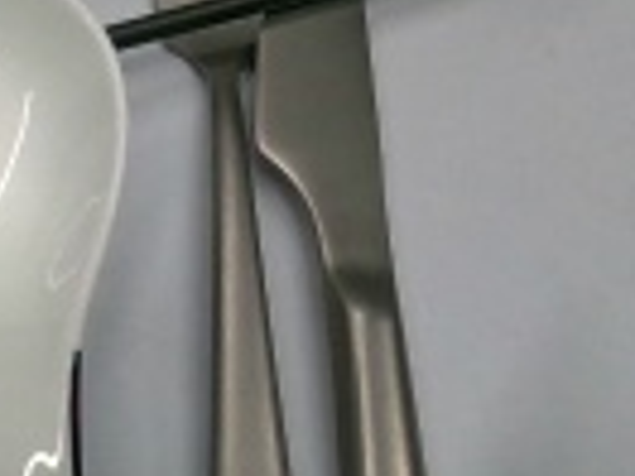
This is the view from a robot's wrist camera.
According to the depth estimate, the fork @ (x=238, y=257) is 6.1 in from the camera.
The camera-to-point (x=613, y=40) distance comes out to 8.1 in.
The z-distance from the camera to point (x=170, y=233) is 6.3 in.
